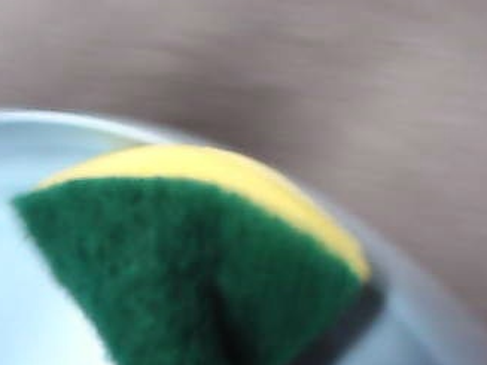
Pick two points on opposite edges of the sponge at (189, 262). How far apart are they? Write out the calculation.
Real size ≈ 5.6 cm
Edges: (90, 160), (287, 362)
Size in pixels = √((287 - 90)² + (362 - 160)²) = 282 px
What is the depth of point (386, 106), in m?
0.32
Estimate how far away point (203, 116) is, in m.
0.33
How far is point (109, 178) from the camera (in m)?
0.12
